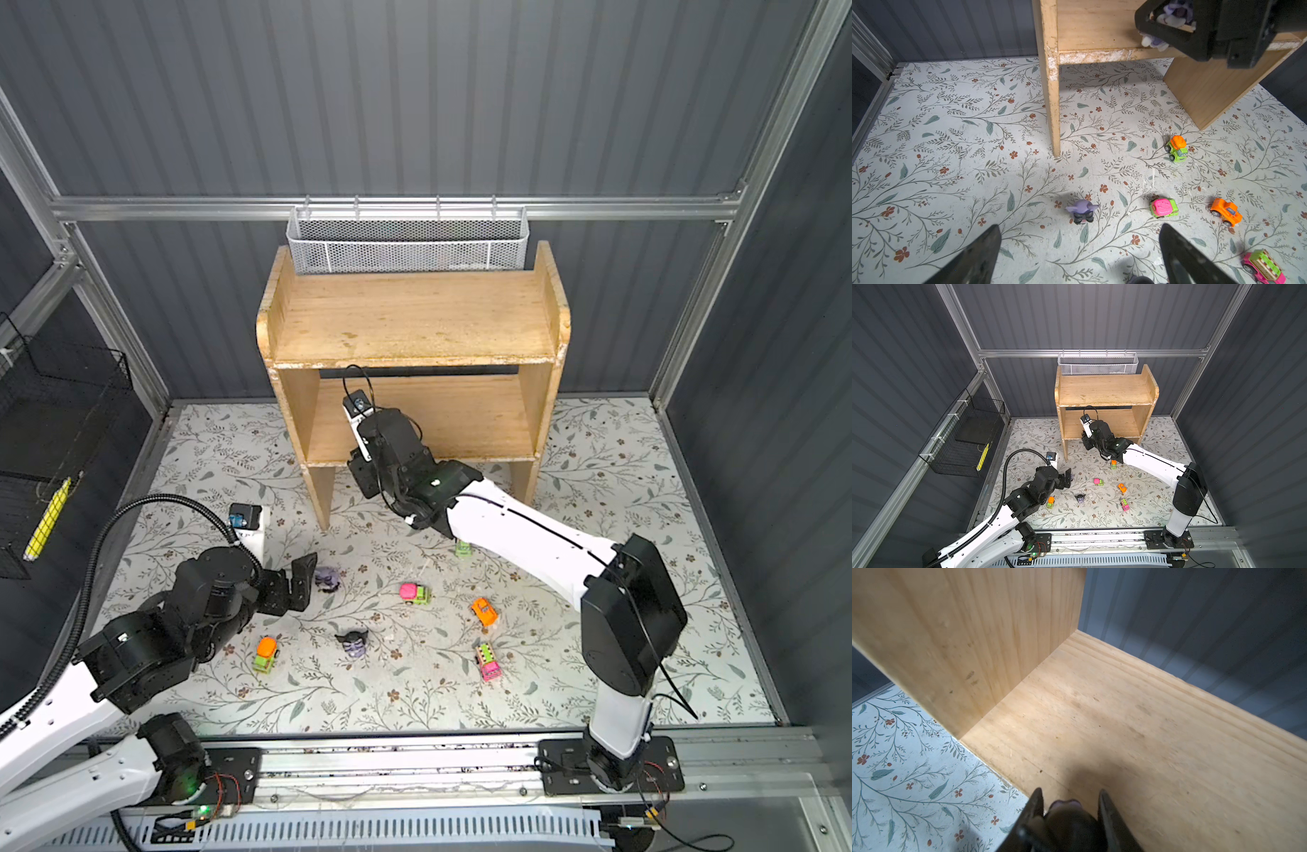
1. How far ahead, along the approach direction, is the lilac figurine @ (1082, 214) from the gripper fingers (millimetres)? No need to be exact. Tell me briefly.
Around 107 mm to go.
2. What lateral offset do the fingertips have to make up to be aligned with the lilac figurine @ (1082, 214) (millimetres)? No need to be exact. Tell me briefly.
6 mm right, more or less.
